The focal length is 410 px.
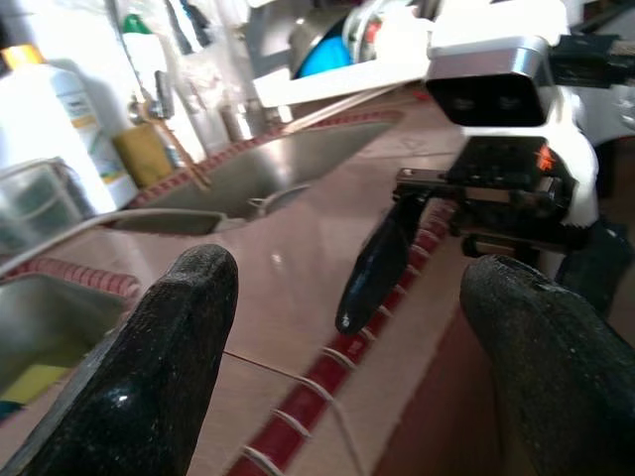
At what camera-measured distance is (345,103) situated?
0.725 metres

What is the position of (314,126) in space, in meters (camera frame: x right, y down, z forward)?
(-0.012, -0.203, 0.743)

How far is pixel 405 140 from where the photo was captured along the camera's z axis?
18.60 inches

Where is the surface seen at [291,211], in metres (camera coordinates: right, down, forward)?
(-0.027, -0.022, 0.368)

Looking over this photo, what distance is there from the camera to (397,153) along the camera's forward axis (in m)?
0.434

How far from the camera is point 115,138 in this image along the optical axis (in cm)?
63.0

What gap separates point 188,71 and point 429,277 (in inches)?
23.81

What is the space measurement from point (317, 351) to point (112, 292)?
9.29 inches

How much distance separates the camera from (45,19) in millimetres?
578

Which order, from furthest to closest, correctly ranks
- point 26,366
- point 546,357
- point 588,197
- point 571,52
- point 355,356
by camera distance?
point 26,366, point 355,356, point 588,197, point 571,52, point 546,357

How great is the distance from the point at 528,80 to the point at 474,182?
0.048 metres

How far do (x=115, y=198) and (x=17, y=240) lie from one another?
5.07 inches

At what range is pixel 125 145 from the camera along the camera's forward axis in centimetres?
63.8

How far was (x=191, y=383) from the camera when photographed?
73mm

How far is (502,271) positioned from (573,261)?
0.088 metres

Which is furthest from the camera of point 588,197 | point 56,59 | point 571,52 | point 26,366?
point 56,59

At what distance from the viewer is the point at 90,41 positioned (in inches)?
24.47

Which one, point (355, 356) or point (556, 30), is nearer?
point (556, 30)

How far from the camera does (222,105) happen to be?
29.20 inches

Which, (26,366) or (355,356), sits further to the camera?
(26,366)

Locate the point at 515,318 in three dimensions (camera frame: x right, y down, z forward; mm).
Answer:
(39, 17, 79)

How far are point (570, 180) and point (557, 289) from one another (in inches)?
4.75

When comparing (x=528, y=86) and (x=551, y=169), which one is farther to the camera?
(x=551, y=169)
